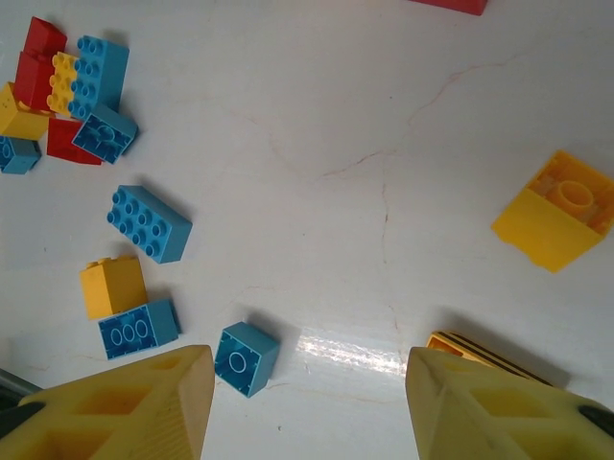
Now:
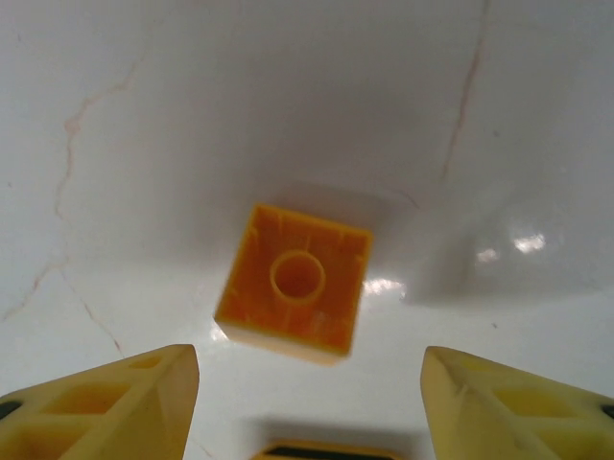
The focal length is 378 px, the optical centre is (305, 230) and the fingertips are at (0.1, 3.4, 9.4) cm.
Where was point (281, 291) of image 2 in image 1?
[564, 196]
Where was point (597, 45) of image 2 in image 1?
out of view
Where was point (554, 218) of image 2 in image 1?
out of view
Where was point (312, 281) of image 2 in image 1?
[585, 200]
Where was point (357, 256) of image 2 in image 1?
out of view
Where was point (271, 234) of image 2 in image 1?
[563, 168]
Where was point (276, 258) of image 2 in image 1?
[564, 180]
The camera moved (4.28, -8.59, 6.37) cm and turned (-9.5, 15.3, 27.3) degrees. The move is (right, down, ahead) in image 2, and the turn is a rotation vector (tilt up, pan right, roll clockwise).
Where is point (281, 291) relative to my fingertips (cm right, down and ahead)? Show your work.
Match in image 1: (564, 196)
Lens distortion: small
With the camera's turn undone = (564, 196) rotated by (9.5, -15.3, -27.3) degrees = (395, 56)
Disparity in y = 56 - 291 = -235 px
Pixels from centre = 56 - 230 = -174 px
Depth = (focal length * move down - pixels from centre * move ahead) / disparity = (378 * (-8.59) - (-174) * 6.37) / (-235) = (-3247.02 - (-1108.38)) / (-235) = -2138.64 / (-235) = 9.1 cm
Right of the camera = (x - centre x) * depth / focal length = (281 - 305) * 9.1 / 378 = -0.6 cm
Down from the camera = (y - centre y) * depth / focal length = (291 - 230) * 9.1 / 378 = 1.5 cm
Offset = (right, down, depth) - fingertips = (-0.6, 1.5, 9.1) - (0.1, 3.4, 9.4) = (-0.7, -1.9, -0.3) cm
Between the fingers? no
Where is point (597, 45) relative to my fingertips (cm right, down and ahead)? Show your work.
Match in image 1: out of view, so can't triangulate
Depth ~ 8.0 cm
Right of the camera = (x - centre x) * depth / focal length = (597 - 305) * 8.0 / 378 = 6.2 cm
Down from the camera = (y - centre y) * depth / focal length = (45 - 230) * 8.0 / 378 = -3.9 cm
Offset = (right, down, depth) - fingertips = (6.2, -3.9, 8.0) - (0.1, 3.4, 9.4) = (6.1, -7.3, -1.4) cm
Between the fingers? no
